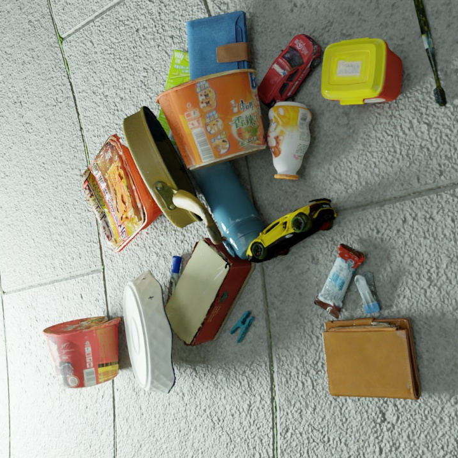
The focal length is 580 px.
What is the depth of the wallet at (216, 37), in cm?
92.6
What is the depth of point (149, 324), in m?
0.951
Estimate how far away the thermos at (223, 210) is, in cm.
91.8
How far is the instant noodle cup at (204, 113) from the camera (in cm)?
84.3
